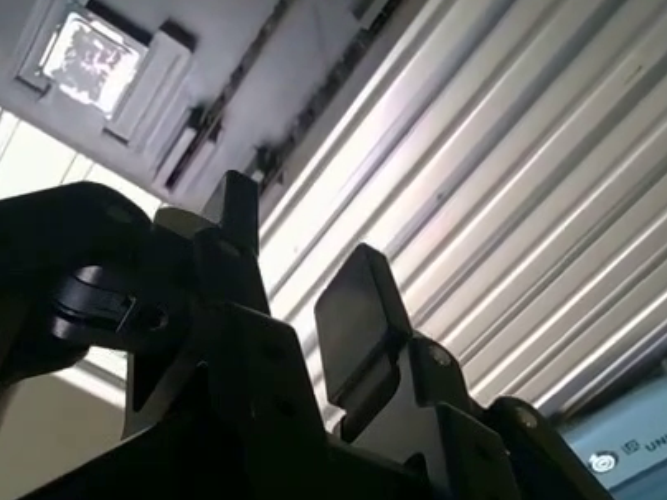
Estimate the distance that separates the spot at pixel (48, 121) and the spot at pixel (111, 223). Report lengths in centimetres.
Going straight from the spot at pixel (48, 121) to the spot at pixel (111, 223) covers 22.1 cm.
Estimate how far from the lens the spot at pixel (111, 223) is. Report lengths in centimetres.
The spot at pixel (111, 223) appears at a camera distance of 10.0 cm.
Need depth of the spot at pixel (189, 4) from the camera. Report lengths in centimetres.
The spot at pixel (189, 4) sits 27.3 cm from the camera.
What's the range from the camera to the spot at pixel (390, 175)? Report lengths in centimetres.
The spot at pixel (390, 175) has a depth from the camera of 32.8 cm.
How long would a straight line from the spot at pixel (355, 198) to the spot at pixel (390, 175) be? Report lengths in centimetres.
Measured in 3D, the distance from the spot at pixel (355, 198) to the spot at pixel (390, 175) is 2.1 cm.
